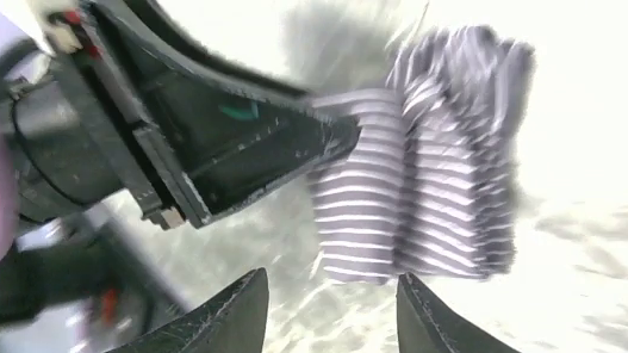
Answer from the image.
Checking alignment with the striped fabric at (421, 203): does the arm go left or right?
right
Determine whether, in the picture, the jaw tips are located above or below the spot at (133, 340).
above
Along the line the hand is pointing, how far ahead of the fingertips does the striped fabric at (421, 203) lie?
7.4 cm
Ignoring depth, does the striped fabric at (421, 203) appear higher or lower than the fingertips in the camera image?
higher
